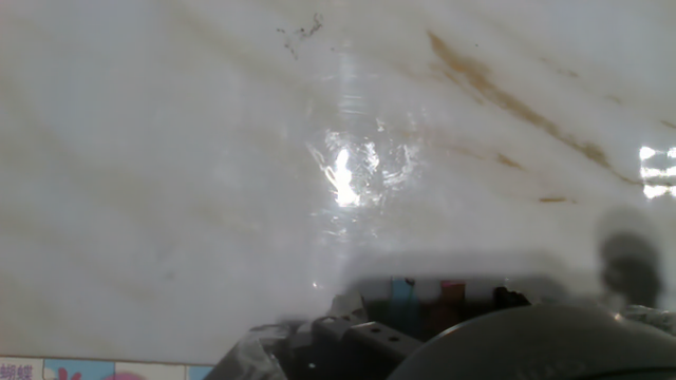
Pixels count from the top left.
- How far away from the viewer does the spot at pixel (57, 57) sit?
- Roughly 22.0 centimeters
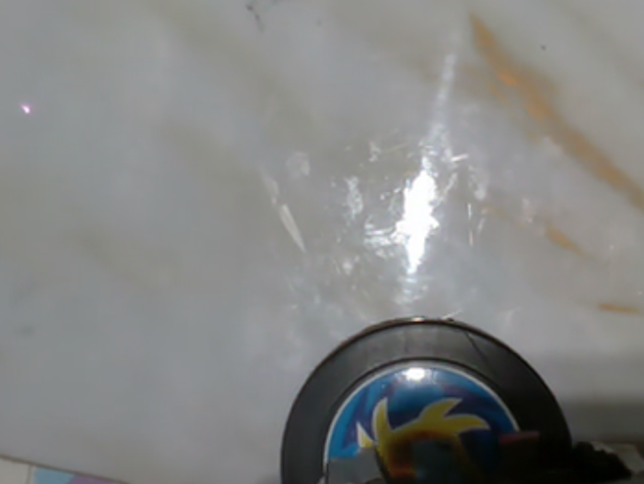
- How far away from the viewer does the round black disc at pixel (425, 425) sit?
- Roughly 20.2 centimeters
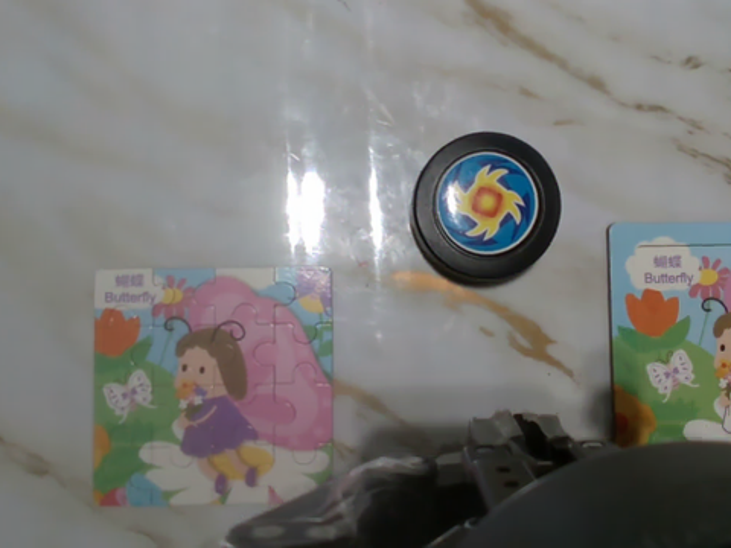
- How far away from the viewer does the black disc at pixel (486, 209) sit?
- Roughly 33.2 centimeters
